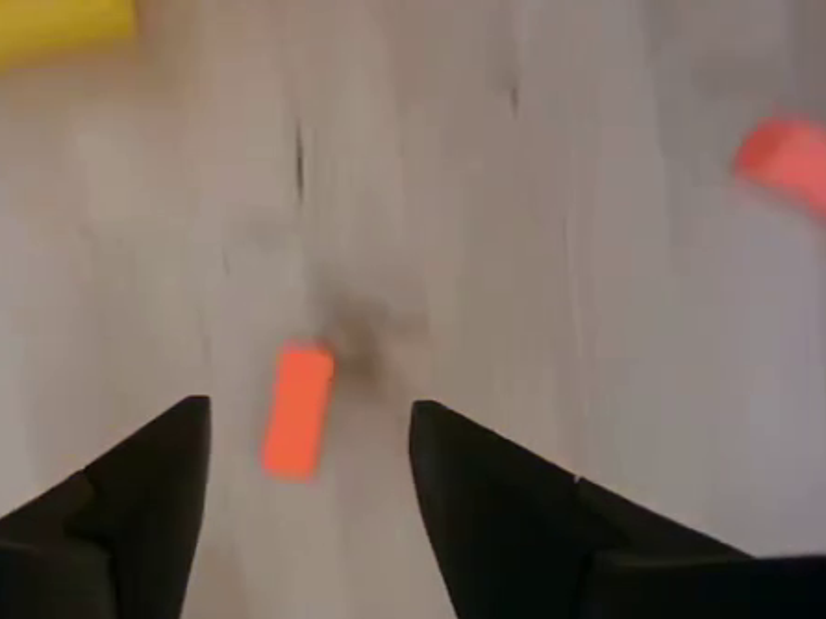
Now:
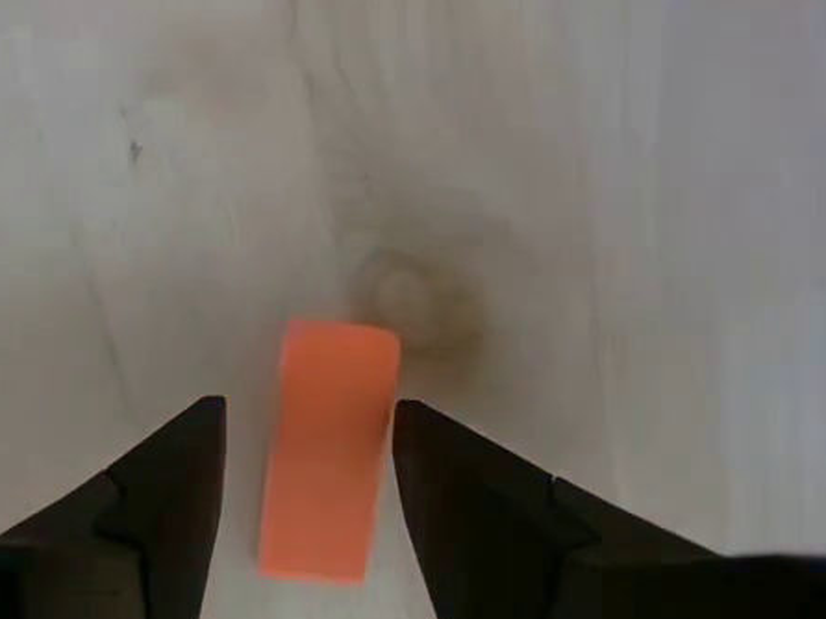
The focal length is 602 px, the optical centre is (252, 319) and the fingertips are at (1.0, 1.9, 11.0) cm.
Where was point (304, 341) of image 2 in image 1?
[293, 363]
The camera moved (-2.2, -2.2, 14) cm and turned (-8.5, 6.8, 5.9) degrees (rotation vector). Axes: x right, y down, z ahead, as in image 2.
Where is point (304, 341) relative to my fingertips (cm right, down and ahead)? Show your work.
Same point in image 1: (293, 363)
Lens distortion: small
With the camera's turn undone = (293, 363) rotated by (8.5, -6.8, -5.9) degrees = (221, 273)
Parallax in x = 221 - 304 = -83 px
Pixels from centre = 221 - 252 = -31 px
Depth = (focal length × move right - pixels from centre × move ahead) / parallax = (602 × (-2.2) - (-31) × 14) / (-83) = (-1324.4 - (-434)) / (-83) = -890.4 / (-83) = 10.7 cm
Right of the camera = (x - centre x) × depth / focal length = (304 - 252) × 10.7 / 602 = 0.9 cm
Down from the camera = (y - centre y) × depth / focal length = (341 - 319) × 10.7 / 602 = 0.4 cm
Offset = (right, down, depth) - fingertips = (0.9, 0.4, 10.7) - (1.0, 1.9, 11.0) = (-0.1, -1.5, -0.3) cm
Is that point where the fingertips would close? maybe
